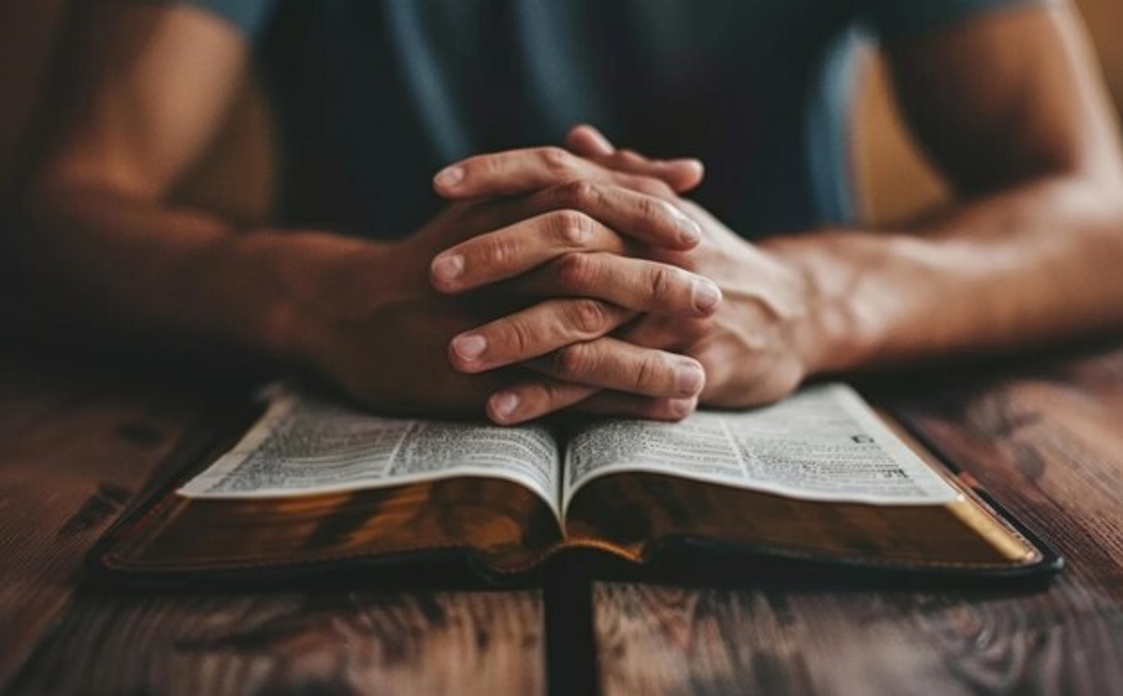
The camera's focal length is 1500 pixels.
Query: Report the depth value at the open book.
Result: 481mm.
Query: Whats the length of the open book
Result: 284mm.
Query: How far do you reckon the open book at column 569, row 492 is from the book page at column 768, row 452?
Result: 78mm.
